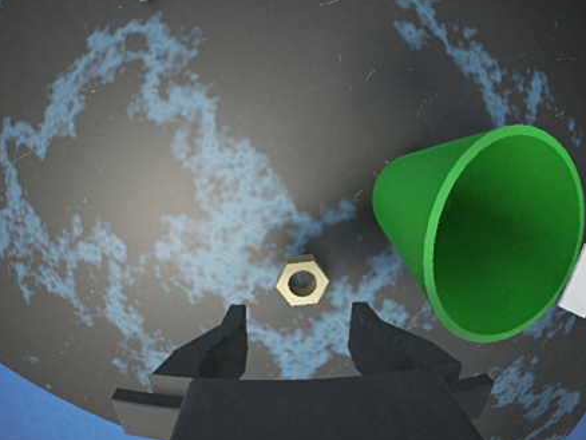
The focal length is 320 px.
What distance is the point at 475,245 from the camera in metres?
0.147

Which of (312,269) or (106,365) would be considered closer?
(312,269)

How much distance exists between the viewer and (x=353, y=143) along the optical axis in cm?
17.5

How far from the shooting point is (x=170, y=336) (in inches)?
7.77

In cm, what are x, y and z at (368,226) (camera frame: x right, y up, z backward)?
(4.5, -0.4, -18.5)

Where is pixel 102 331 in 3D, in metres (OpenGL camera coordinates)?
(-0.141, -0.083, -0.196)

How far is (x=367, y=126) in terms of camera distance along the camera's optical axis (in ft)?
0.567

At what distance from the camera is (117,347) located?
0.199 meters

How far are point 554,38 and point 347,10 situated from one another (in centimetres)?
17.3

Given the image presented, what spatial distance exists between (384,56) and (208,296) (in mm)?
181

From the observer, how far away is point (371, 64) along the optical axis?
0.542 ft

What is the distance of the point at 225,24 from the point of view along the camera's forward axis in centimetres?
15.8

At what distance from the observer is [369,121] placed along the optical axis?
17.2 centimetres

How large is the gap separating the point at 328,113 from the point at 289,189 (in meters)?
0.049

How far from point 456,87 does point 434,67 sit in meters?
0.019
